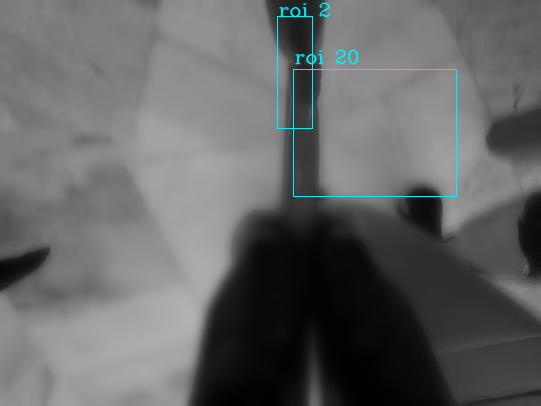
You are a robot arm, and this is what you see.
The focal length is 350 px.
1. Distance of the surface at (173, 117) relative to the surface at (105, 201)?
19.6 centimetres
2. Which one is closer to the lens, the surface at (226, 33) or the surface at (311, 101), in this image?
the surface at (311, 101)
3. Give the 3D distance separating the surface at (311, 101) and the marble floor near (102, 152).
62.1 centimetres
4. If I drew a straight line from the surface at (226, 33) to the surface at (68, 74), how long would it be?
28.7 centimetres
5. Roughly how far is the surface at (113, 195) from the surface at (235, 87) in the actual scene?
29.1 centimetres
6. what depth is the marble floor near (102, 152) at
61.0 centimetres
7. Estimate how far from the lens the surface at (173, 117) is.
60.4 centimetres
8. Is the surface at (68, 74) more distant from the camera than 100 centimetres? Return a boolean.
false
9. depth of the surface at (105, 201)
61.8 centimetres
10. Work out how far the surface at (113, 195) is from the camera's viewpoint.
61.7 centimetres
